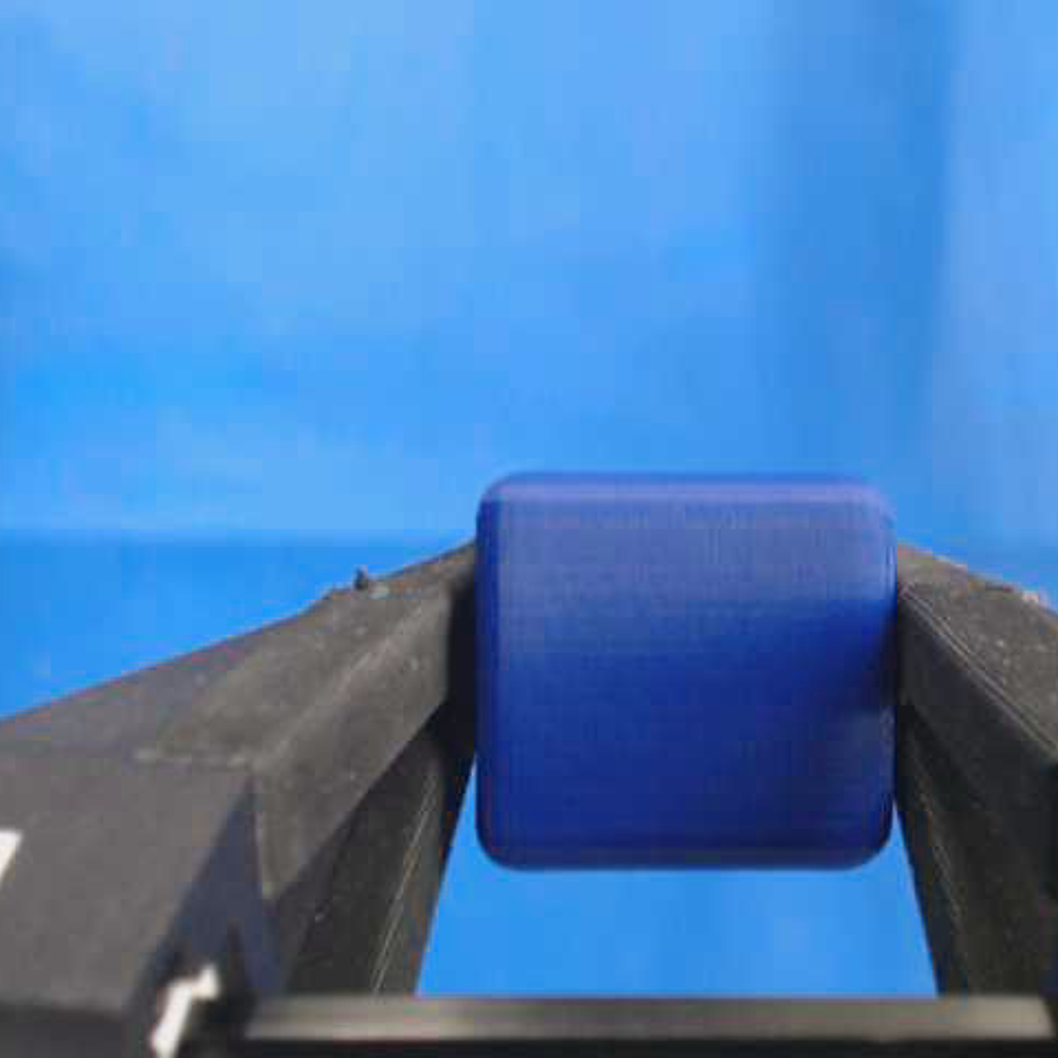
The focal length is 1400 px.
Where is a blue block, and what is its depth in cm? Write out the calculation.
Location: (688, 682)
Opposite edges: (479, 671), (891, 671)
Apparent span = 891 - 479 = 412 px
Real span ≈ 4.2 cm
Depth = focal length · real span / apparent span = 1400 · 4.2 / 412 = 14.3 cm
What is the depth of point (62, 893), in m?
0.09
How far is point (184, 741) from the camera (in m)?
0.10
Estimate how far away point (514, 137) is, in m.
0.45
